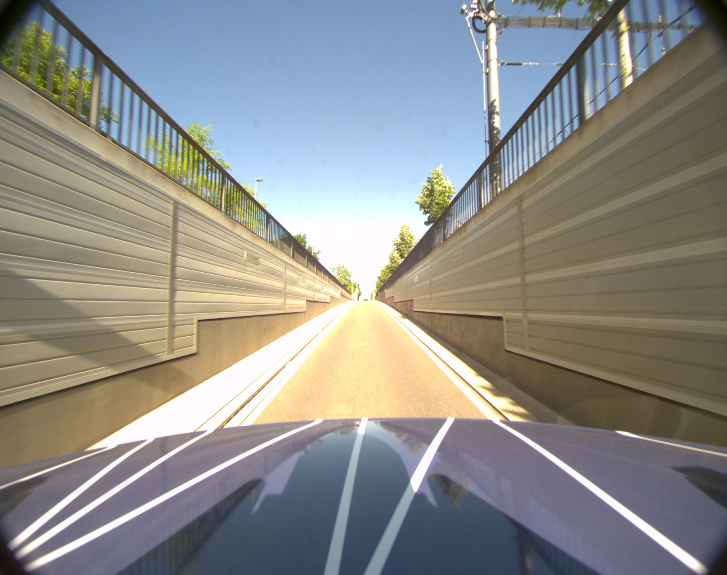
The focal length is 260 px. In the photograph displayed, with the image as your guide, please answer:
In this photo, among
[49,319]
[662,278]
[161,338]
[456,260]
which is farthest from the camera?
[456,260]

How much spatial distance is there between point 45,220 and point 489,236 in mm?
5336

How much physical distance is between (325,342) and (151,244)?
547 cm

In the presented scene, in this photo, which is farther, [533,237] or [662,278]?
[533,237]

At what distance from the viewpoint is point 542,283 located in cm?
303

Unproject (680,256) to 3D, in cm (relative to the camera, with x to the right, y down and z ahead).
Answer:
(211, -23, 171)

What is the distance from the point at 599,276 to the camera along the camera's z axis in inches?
91.0

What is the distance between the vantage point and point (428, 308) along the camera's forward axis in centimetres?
876

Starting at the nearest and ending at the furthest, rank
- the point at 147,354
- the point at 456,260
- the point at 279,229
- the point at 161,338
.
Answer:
1. the point at 147,354
2. the point at 161,338
3. the point at 456,260
4. the point at 279,229

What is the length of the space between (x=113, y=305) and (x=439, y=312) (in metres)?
6.70

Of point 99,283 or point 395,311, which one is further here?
point 395,311

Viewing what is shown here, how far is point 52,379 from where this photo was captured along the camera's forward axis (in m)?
2.22

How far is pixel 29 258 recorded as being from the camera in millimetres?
2081

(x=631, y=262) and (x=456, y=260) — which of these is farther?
(x=456, y=260)

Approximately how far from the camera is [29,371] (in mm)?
2073

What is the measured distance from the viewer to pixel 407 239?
23.1m

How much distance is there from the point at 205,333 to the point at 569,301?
203 inches

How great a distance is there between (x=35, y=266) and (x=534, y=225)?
4.97m

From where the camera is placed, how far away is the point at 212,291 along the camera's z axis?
179 inches

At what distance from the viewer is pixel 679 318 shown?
1.72m

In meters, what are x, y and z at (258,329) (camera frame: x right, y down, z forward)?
(-2.67, 0.97, 6.41)

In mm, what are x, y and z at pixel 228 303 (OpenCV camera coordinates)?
(-2709, 264, 5059)

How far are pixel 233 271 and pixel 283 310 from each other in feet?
10.9
